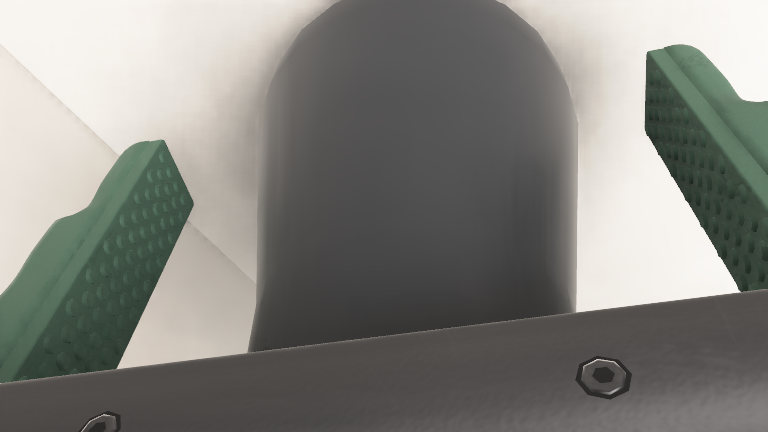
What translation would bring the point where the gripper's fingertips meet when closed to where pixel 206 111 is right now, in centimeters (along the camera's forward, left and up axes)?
(3.3, 5.4, 1.1)

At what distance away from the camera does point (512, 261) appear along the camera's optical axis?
0.10 m

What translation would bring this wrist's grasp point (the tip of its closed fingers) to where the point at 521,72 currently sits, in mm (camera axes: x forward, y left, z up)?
(-14, -26, 11)

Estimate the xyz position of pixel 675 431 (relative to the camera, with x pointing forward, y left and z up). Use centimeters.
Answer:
(5.3, -2.4, -1.8)

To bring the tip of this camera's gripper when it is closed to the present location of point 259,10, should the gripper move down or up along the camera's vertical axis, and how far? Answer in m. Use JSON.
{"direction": "up", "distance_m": 0.034}

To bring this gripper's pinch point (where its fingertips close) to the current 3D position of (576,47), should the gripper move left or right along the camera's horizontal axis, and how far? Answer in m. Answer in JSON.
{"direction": "right", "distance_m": 0.047}

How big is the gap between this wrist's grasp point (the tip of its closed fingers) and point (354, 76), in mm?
25

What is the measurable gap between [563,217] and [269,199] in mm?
57

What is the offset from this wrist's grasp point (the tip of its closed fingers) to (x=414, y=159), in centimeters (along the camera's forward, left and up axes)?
(-4.1, -0.2, -1.0)

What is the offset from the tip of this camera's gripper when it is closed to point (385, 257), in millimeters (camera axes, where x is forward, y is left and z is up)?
(-56, 3, -26)

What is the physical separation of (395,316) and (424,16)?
0.256 feet

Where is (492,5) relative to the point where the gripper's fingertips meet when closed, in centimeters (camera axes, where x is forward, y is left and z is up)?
(0.1, -2.2, 3.1)

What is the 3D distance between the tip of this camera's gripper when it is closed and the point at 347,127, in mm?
33

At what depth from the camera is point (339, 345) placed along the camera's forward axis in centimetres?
6.9

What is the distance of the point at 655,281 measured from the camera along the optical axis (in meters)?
0.22

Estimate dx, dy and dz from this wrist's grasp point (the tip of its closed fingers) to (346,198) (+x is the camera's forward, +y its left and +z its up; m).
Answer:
(-0.043, 0.010, -0.016)

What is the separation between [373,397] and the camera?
62mm

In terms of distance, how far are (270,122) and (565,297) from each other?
3.02 inches

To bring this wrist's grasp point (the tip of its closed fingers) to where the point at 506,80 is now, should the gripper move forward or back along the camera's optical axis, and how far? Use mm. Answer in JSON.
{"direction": "back", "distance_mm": 20}

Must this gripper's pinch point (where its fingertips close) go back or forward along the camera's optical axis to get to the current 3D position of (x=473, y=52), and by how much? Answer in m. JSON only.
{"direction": "back", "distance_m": 0.018}
